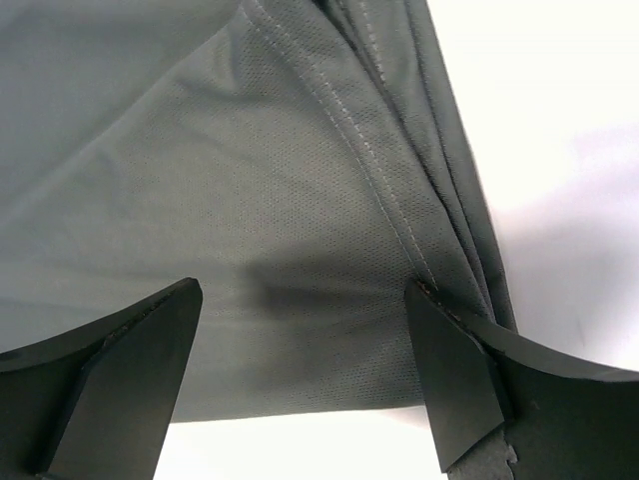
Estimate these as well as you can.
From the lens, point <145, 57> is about 0.15 m away.
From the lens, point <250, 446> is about 0.21 m away.
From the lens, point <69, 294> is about 0.22 m away.
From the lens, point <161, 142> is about 0.16 m away.
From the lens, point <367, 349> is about 0.16 m away.
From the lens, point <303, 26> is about 0.12 m away.
